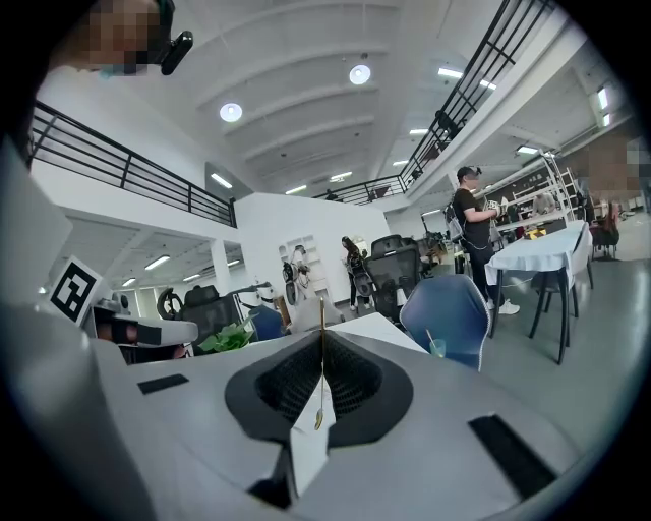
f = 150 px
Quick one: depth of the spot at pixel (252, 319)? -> 138.0 cm
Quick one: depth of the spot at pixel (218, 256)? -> 306.5 cm
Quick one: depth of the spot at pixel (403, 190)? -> 484.6 cm
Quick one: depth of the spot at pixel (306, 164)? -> 621.2 cm
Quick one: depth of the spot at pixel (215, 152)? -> 359.5 cm
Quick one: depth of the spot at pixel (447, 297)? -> 61.9 cm
